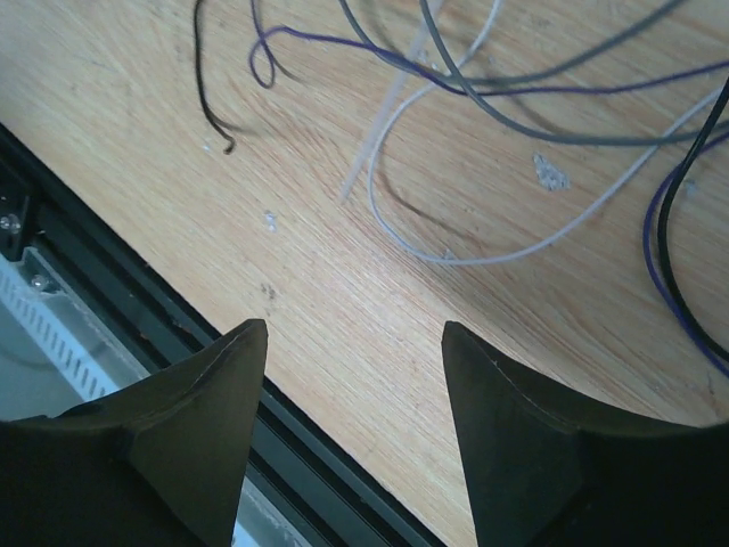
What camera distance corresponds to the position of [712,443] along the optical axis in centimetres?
4.1

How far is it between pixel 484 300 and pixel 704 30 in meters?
0.12

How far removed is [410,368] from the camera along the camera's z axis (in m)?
0.21

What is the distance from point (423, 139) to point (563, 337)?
10.3 cm

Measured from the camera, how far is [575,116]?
0.558 ft

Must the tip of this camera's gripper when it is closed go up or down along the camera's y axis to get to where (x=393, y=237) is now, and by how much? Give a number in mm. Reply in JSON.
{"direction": "up", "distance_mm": 36}

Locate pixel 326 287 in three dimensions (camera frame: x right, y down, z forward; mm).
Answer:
(-21, 6, 232)

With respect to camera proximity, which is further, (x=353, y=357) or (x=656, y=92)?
(x=353, y=357)

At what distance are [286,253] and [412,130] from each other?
0.303ft

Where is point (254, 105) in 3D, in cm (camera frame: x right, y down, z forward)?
(-6.1, -9.2, 24.0)

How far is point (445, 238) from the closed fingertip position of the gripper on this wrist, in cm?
7.3

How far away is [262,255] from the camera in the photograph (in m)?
0.25

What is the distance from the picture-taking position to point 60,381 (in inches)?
13.82

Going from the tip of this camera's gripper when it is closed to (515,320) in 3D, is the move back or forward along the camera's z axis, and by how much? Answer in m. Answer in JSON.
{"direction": "forward", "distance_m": 0.040}

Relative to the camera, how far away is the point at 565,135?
17.2 centimetres

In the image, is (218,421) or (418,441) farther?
(418,441)

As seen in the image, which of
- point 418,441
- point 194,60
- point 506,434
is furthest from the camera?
point 194,60

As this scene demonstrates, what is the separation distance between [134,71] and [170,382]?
0.27 metres

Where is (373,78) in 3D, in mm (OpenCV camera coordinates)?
(3, -92, 206)

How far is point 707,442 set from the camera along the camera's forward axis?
0.137ft

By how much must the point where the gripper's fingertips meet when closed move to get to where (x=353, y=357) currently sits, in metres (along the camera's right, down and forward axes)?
(-0.001, 0.023, 0.080)

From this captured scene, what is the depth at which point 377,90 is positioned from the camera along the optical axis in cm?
20.6

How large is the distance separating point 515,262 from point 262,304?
0.14 m

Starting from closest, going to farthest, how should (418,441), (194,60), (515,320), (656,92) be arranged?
1. (656,92)
2. (515,320)
3. (418,441)
4. (194,60)

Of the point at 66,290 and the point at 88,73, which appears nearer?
the point at 88,73

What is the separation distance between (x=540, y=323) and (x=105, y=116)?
0.993 ft

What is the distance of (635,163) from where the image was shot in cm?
16.3
